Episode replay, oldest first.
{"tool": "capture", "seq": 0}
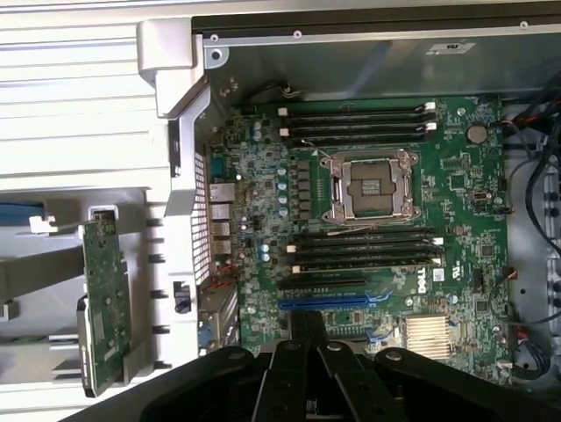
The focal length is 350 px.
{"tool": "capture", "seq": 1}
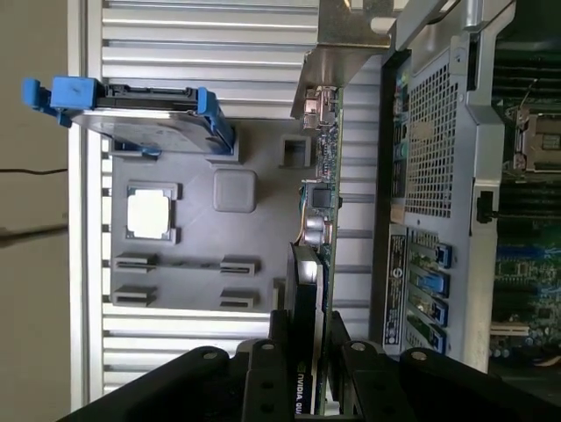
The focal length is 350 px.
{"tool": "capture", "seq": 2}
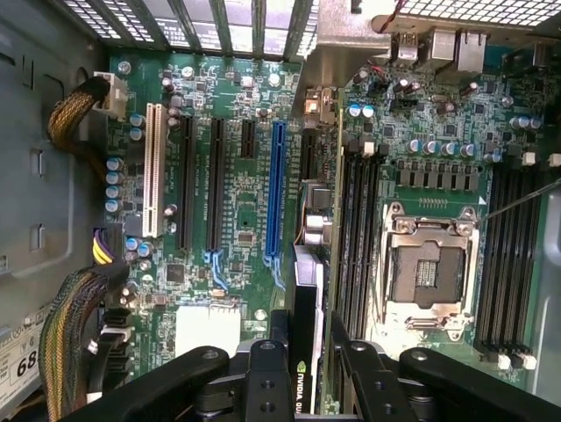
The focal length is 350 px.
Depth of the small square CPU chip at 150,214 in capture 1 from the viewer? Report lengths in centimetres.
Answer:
The camera sees the small square CPU chip at 150,214 in capture 1 at a depth of 35.5 cm.
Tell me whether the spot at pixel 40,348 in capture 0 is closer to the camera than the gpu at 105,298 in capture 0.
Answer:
No.
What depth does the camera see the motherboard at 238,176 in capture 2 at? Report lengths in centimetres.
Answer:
The camera sees the motherboard at 238,176 in capture 2 at a depth of 23.9 cm.
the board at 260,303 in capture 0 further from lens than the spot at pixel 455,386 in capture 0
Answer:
Yes.
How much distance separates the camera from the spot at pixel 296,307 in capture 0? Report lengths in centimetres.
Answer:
The estimated depth of the spot at pixel 296,307 in capture 0 from the camera is 35.3 cm.
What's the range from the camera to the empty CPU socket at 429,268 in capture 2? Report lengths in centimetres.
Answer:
The empty CPU socket at 429,268 in capture 2 appears at a camera distance of 25.4 cm.
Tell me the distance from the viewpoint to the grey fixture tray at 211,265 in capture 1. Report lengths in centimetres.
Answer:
The camera sees the grey fixture tray at 211,265 in capture 1 at a depth of 37.2 cm.
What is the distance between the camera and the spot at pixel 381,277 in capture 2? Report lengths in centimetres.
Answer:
The depth of the spot at pixel 381,277 in capture 2 is 25.1 cm.
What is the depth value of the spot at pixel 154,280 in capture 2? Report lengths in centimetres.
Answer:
The z-distance from the camera to the spot at pixel 154,280 in capture 2 is 24.0 cm.
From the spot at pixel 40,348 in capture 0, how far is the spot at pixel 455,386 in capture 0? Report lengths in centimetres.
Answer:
The distance separating the spot at pixel 40,348 in capture 0 and the spot at pixel 455,386 in capture 0 is roughly 43.0 cm.
